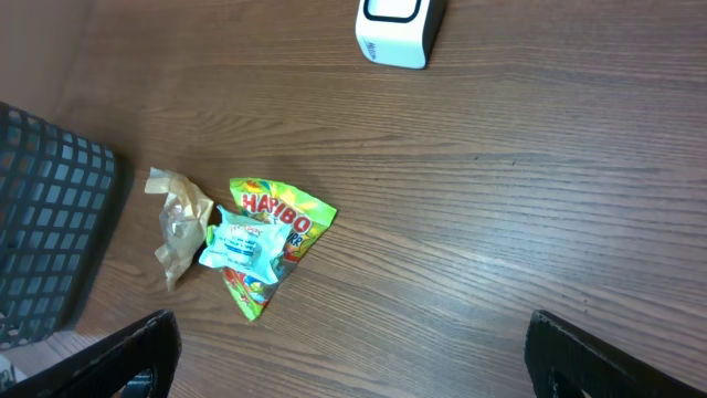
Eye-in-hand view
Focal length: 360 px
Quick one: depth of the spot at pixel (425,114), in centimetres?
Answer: 44.6 centimetres
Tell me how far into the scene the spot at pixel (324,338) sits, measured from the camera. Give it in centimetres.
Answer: 44.0 centimetres
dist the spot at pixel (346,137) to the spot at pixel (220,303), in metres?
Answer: 0.298 metres
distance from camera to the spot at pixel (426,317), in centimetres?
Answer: 39.5 centimetres
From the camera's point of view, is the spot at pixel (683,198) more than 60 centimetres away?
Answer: No
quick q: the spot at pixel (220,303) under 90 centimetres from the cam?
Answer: Yes
